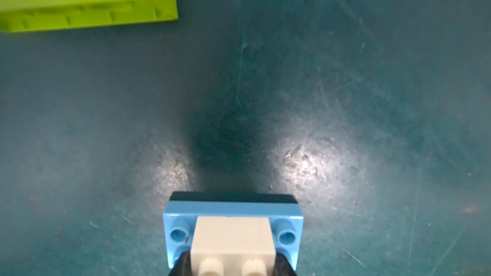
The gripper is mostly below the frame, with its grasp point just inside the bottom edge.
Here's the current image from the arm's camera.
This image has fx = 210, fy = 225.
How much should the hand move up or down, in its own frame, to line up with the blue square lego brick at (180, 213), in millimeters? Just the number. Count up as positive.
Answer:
23
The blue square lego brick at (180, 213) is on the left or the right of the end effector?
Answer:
left
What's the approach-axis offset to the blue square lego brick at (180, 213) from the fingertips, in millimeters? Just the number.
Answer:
6
